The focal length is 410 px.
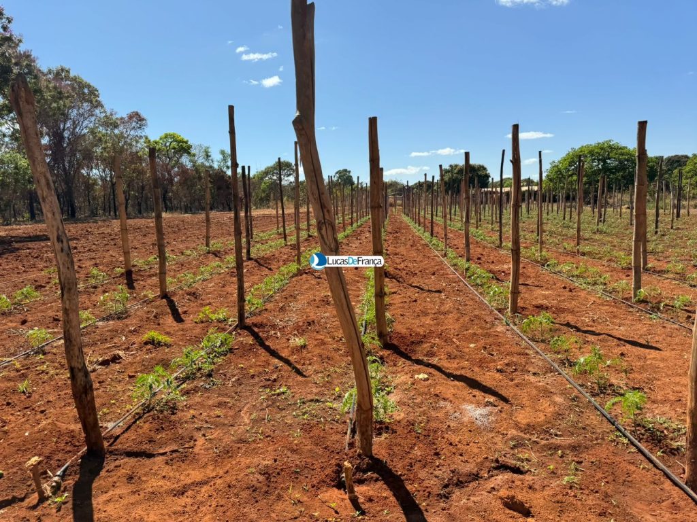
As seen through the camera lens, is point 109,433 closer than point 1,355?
Yes

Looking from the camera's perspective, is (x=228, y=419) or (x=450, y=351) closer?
(x=228, y=419)

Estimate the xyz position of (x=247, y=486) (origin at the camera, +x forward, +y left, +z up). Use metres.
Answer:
(2.72, 0.67, -1.50)

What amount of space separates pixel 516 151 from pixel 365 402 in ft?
15.5

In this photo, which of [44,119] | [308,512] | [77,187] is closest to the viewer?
[308,512]

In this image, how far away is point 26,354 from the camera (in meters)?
5.09

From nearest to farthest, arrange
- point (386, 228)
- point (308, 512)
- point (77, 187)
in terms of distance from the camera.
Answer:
1. point (308, 512)
2. point (386, 228)
3. point (77, 187)

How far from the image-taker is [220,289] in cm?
852

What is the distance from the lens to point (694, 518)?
238 centimetres

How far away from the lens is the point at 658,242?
13.9 metres

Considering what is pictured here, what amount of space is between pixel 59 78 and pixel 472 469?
35308 millimetres

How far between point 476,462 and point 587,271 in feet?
25.2

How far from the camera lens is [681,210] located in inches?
1178

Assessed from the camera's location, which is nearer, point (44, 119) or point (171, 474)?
point (171, 474)

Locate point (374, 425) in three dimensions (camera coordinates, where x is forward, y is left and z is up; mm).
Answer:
(3432, -213, -1372)

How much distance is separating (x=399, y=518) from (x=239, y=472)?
114cm

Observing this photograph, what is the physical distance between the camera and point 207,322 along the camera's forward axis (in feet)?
20.7

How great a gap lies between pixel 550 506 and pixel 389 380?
196 cm

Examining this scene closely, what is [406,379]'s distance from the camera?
4.27 metres

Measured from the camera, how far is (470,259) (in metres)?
11.4

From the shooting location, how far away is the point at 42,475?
2.93 metres

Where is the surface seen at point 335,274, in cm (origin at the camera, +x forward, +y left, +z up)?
(253, 8, -8)

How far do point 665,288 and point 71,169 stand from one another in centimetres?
3628
